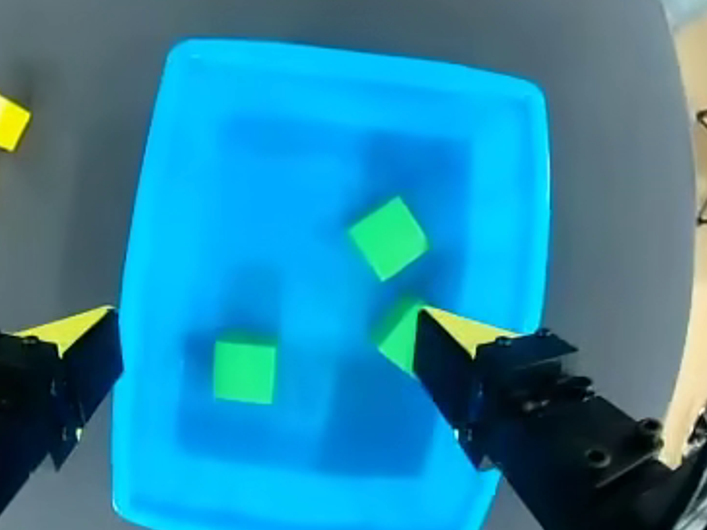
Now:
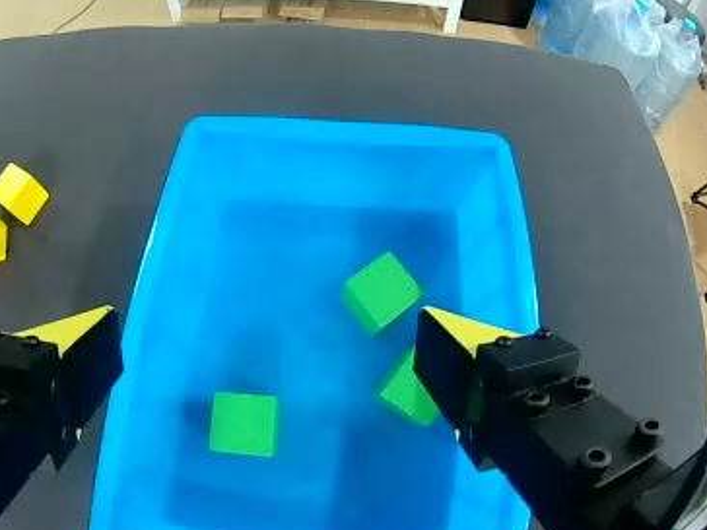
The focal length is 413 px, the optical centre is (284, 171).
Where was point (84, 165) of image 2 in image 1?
[64, 79]
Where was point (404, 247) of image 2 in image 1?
[415, 187]
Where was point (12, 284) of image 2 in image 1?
[3, 218]
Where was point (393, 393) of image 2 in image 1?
[390, 348]
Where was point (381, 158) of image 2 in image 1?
[399, 98]
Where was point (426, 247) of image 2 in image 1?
[438, 186]
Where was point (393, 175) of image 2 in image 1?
[410, 112]
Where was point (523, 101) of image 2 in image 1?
[555, 17]
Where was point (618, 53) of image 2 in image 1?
out of view
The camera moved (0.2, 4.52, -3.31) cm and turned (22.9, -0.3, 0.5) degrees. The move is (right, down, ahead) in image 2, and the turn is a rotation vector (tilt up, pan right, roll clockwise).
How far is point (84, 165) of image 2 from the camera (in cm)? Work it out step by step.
Same point in image 1: (64, 79)
Lens distortion: too large to triangulate
Depth by eye ≈ 29.4 cm
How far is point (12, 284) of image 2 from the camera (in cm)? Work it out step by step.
Same point in image 1: (3, 218)
Lens distortion: too large to triangulate
Depth by eye ≈ 24.0 cm
